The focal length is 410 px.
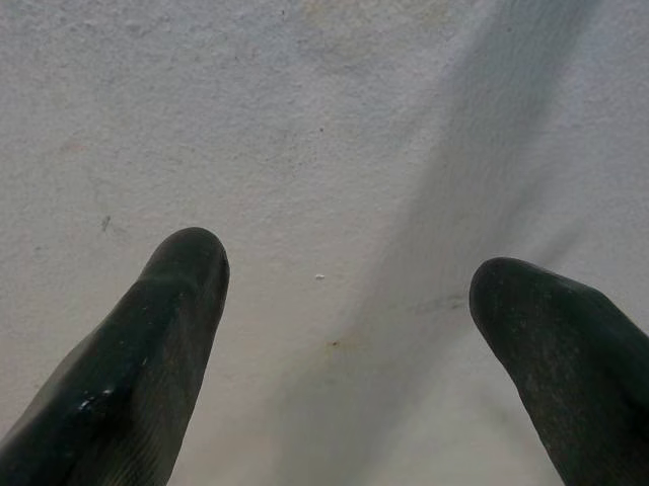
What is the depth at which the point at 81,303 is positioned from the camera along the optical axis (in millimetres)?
209

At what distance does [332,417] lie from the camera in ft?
1.01

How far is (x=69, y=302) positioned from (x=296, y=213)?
125mm

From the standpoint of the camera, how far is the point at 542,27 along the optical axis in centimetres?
15.2

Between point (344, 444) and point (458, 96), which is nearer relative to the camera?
point (458, 96)

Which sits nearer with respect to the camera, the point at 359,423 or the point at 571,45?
the point at 571,45

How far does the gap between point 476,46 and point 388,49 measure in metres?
0.03

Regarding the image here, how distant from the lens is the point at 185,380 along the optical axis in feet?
0.24

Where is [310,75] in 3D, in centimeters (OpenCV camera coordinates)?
(-0.6, -6.2, 15.2)

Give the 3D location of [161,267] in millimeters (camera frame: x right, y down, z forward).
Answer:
(-32, 5, 80)

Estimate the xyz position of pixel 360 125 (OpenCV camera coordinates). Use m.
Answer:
(0.014, -0.048, 0.167)

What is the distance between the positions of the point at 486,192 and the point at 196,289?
6.25 inches

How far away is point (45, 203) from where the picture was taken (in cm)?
17.1

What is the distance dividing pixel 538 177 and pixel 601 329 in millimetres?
146

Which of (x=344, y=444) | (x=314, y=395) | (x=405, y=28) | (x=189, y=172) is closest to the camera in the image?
(x=405, y=28)

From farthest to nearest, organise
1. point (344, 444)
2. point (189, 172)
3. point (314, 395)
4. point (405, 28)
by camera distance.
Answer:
1. point (344, 444)
2. point (314, 395)
3. point (189, 172)
4. point (405, 28)

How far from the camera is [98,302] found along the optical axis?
8.24 inches

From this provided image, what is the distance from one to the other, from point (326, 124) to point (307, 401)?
204mm

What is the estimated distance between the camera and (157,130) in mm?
157

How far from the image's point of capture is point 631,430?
0.190 feet

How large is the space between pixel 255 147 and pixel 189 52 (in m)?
0.04

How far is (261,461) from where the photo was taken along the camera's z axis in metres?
0.34

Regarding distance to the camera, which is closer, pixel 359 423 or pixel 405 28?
pixel 405 28
